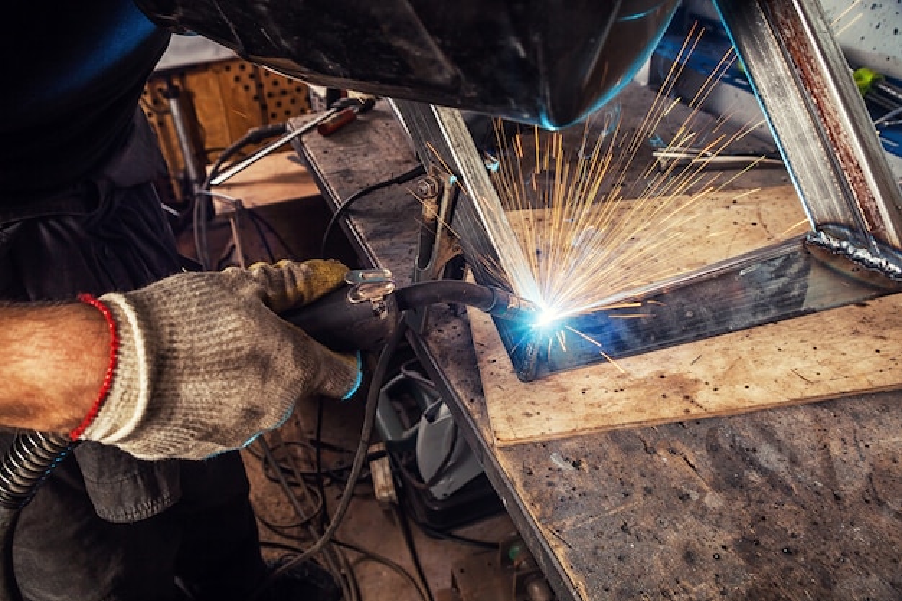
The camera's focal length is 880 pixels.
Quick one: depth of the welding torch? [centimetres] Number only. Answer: 59.0
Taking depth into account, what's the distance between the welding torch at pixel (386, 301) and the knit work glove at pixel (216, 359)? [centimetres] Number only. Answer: 11.7
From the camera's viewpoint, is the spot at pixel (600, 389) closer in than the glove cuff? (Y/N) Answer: N
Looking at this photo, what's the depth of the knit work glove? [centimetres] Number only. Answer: 54.4
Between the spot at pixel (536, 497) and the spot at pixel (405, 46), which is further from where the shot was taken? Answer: spot at pixel (536, 497)
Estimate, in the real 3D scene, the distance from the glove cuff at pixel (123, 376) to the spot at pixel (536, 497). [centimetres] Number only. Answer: 27.7
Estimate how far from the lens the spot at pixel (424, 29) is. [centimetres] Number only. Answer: 40.2
